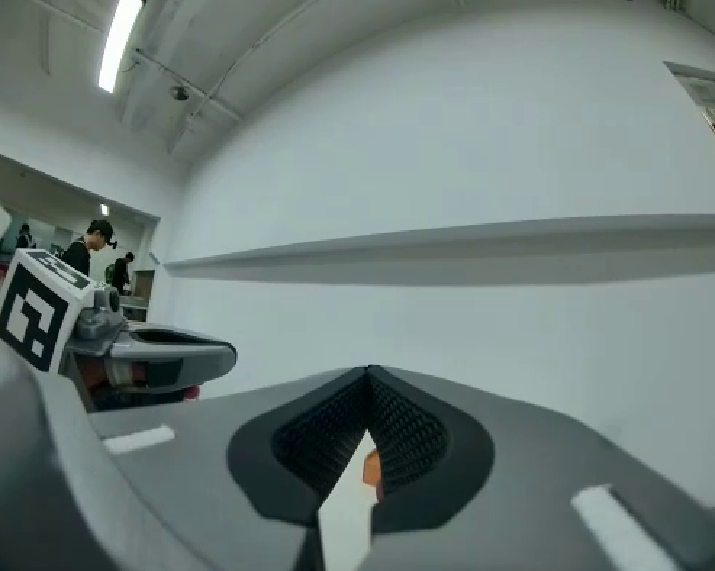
- Find the distance between the spot at (x=244, y=144) and the camera. I need it in metres.
- around 1.53 metres
- Range to the spot at (x=316, y=349)? I need it in metres.
- around 0.95 metres
- Find the distance between the spot at (x=431, y=167) and the camera. I need it in metres.
- around 0.60 metres
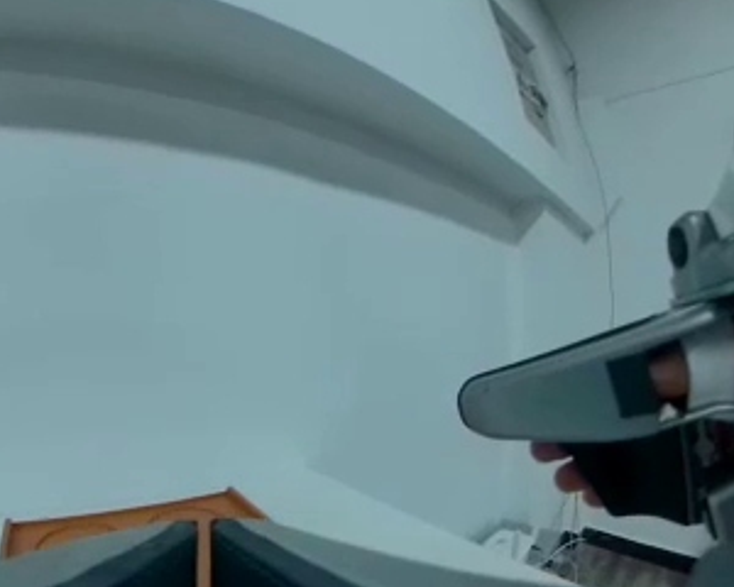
- Find the distance between the spot at (x=375, y=385) and the camera. I need it in metres.
- around 0.76 metres
- Range to the spot at (x=546, y=280)? I need it in metres.
- around 1.31 metres
- Find the distance between the spot at (x=145, y=113) and the camera. I need it in metres.
- around 0.46 metres
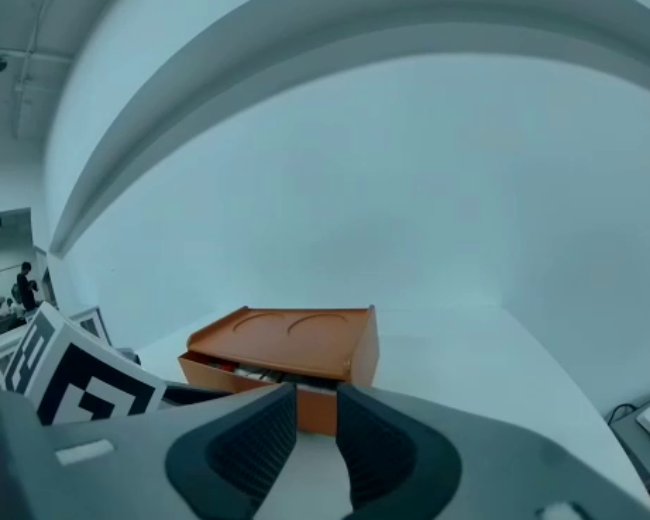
- Find the distance between the spot at (x=467, y=135) and the camera. I need it in metres.
- around 0.34 metres
- Range to the spot at (x=308, y=124)? I need it in metres.
- around 0.43 metres
- Find the distance between the spot at (x=505, y=371) and the camera. I need it in metres.
- around 0.21 metres
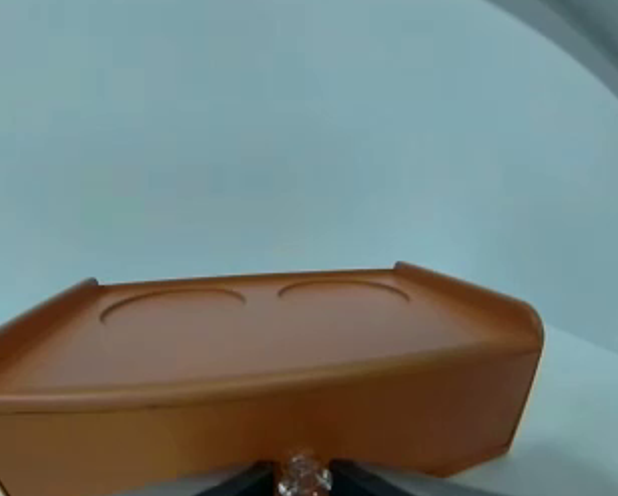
- Find the distance between the spot at (x=370, y=422) and the camera. I need it in metres.
- around 0.11 metres
- Range to the spot at (x=460, y=91)? I need it in metres.
- around 0.45 metres
- Find the distance between the spot at (x=173, y=416) and the camera. I need it in metres.
- around 0.09 metres
